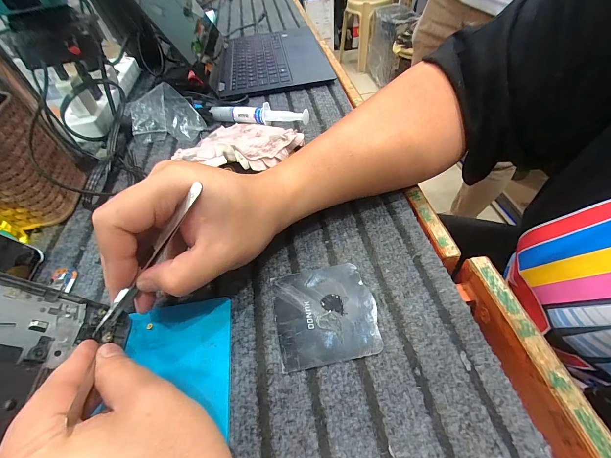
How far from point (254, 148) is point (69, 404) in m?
0.247

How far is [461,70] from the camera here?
10.56 inches

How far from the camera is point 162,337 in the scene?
0.727 feet

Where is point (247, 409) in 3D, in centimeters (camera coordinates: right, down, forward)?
(-3.8, 12.0, 18.9)

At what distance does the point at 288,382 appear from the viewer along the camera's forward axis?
0.649ft

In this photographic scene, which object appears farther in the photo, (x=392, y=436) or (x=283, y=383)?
(x=283, y=383)

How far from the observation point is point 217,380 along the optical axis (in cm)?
19.8

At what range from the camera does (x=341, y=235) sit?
277 mm

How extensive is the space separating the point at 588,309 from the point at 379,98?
241 millimetres

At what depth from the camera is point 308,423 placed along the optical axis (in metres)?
0.181

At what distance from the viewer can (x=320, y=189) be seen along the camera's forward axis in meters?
0.243

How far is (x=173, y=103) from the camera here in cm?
41.0

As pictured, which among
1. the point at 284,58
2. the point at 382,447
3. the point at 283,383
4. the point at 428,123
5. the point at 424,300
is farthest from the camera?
the point at 284,58

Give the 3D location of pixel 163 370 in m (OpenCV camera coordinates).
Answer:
(-0.102, 0.101, 0.205)

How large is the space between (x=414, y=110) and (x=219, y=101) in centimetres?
33.4

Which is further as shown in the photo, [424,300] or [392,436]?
[424,300]

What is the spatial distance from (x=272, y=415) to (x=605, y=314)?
23.8 centimetres

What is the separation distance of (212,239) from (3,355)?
13.0 cm

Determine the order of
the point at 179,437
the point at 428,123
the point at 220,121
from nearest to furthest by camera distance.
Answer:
1. the point at 179,437
2. the point at 428,123
3. the point at 220,121

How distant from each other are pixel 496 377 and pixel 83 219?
412 mm

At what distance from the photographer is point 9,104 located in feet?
0.909

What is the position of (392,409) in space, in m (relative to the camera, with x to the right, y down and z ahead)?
(0.056, 0.116, 0.183)

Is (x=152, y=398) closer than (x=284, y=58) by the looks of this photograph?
Yes
